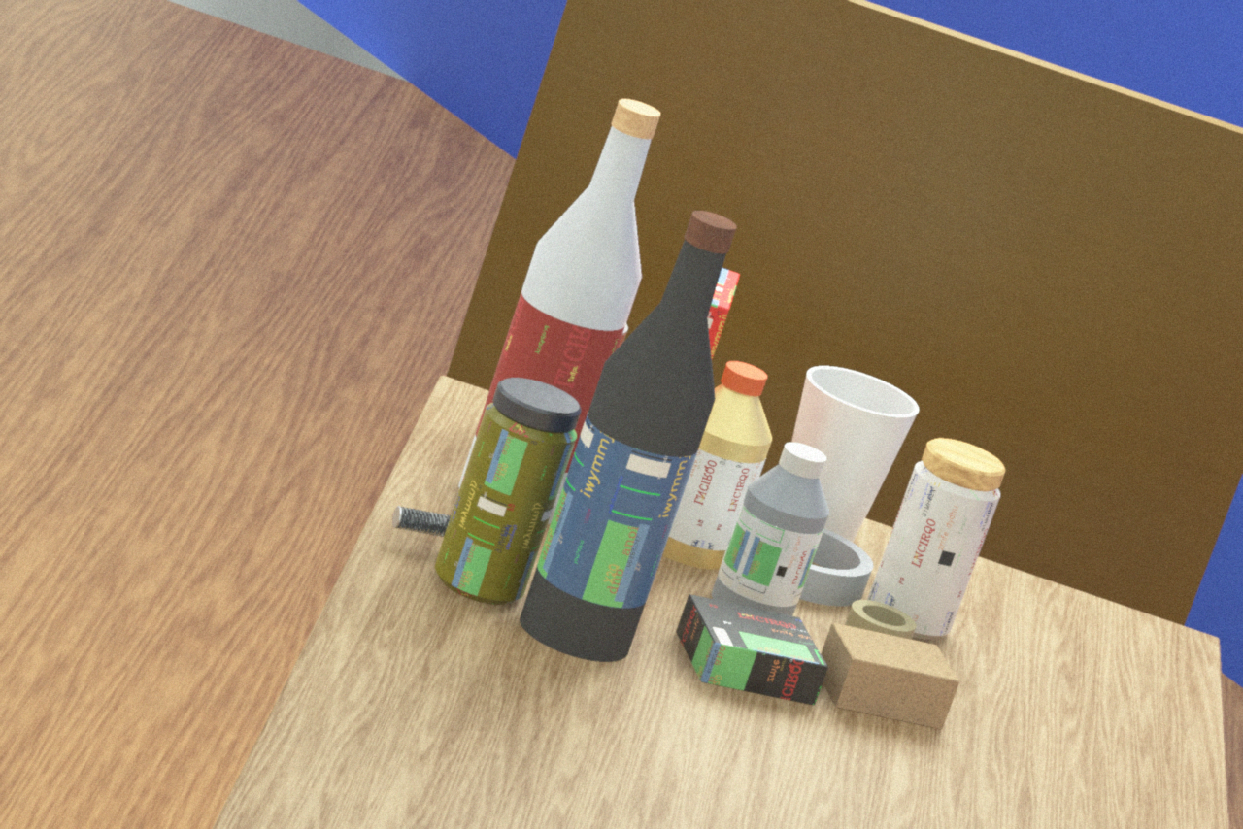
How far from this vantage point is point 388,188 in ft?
23.57

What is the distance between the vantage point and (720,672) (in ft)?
9.90

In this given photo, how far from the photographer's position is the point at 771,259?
369.0 centimetres

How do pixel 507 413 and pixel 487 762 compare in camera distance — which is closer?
pixel 487 762

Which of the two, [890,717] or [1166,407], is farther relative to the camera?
[1166,407]

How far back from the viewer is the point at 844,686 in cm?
304.7

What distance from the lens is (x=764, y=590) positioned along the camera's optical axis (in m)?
3.15

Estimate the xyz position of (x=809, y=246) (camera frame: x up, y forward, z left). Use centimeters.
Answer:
(13.6, 368.3, -15.1)

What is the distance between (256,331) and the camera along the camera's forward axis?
6354 mm

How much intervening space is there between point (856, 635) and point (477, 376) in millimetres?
740

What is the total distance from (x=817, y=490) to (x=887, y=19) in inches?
23.94

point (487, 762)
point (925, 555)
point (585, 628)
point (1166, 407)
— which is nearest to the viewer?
point (487, 762)

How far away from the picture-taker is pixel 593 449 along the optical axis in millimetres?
2958

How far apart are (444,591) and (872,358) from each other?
2.521 feet

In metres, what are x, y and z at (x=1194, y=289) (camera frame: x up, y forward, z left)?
(0.100, 3.660, -0.459)

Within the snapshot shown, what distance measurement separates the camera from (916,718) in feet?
10.06

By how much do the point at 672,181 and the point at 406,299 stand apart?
9.961ft
